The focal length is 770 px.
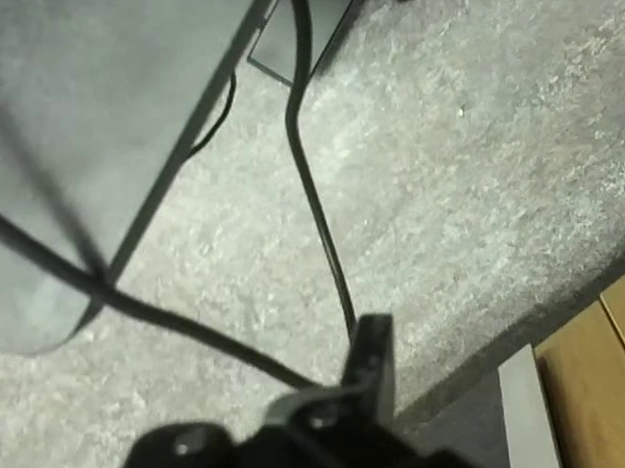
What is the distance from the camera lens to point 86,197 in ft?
0.65

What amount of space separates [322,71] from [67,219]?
2.430 ft

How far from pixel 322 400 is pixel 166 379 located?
3.174 feet

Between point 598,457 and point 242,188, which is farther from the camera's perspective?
point 242,188

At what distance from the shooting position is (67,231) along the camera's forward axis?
0.659 feet

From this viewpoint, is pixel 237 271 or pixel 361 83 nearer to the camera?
pixel 361 83

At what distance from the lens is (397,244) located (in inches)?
37.24

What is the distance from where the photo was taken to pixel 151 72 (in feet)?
0.61

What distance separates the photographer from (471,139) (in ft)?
2.94

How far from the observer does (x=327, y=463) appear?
0.351ft

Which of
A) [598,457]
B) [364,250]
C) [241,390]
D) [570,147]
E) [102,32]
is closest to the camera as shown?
[102,32]

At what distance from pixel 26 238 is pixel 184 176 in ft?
2.57

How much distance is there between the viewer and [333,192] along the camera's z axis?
0.94 meters

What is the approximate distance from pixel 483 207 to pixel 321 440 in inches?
32.72

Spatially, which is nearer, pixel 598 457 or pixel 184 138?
pixel 184 138

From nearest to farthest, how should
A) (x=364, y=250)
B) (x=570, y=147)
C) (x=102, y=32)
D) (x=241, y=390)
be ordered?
(x=102, y=32), (x=570, y=147), (x=364, y=250), (x=241, y=390)

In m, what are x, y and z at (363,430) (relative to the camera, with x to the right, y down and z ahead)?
(0.008, 0.029, 0.113)

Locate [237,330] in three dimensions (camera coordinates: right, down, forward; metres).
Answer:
(-0.093, 0.125, 1.016)

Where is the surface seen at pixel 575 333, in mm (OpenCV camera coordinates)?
(280, 106, 785)

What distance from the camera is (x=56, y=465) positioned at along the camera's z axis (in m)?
1.12

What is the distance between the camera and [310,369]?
1.01m

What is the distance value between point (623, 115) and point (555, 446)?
44.3 cm

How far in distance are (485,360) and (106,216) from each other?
828 millimetres
